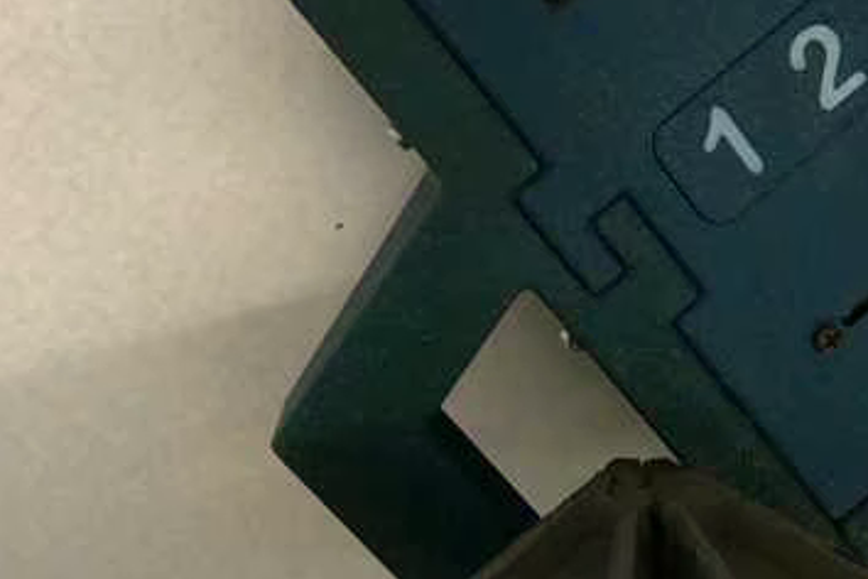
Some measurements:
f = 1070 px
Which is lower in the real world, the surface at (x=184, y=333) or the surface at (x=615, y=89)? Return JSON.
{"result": "surface at (x=184, y=333)"}

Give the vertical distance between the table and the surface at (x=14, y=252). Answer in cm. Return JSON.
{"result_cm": 0.0}

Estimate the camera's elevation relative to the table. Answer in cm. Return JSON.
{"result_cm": 21.6}

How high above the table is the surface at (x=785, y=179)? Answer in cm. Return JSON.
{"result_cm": 8.9}

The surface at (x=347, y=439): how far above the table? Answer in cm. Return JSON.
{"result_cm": 8.8}

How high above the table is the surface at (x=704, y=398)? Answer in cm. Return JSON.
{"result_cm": 8.8}

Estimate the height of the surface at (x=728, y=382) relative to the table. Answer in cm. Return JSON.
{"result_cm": 8.9}

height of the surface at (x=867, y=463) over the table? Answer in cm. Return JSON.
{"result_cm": 8.8}

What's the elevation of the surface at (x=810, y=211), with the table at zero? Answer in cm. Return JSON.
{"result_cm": 8.9}

